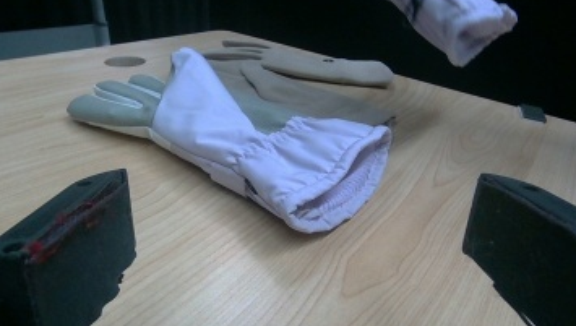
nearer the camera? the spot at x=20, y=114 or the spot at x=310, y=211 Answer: the spot at x=310, y=211
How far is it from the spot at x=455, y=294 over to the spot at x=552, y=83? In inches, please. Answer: 15.3 inches
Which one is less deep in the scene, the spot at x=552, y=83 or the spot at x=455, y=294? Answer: the spot at x=455, y=294
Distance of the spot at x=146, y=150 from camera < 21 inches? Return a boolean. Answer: true
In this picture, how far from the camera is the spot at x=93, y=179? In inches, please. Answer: 3.1 inches
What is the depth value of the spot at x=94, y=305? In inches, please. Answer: 2.7 inches
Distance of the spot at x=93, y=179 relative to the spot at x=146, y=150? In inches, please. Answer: 7.4 inches
